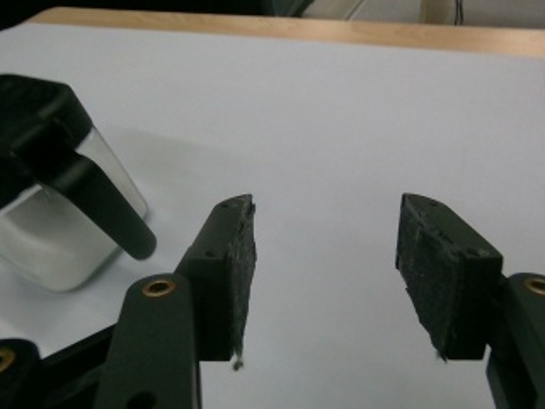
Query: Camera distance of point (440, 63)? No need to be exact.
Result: The camera is 0.29 meters from point (440, 63).
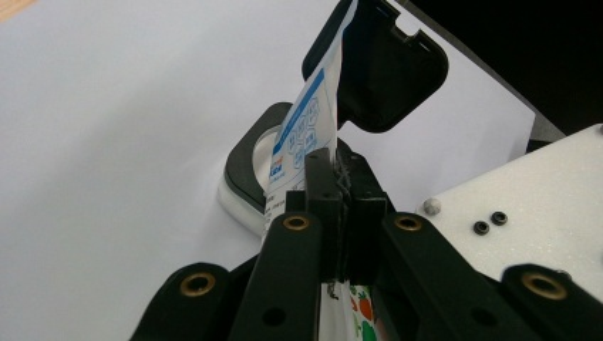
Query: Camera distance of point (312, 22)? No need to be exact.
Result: The camera is 0.36 meters from point (312, 22).
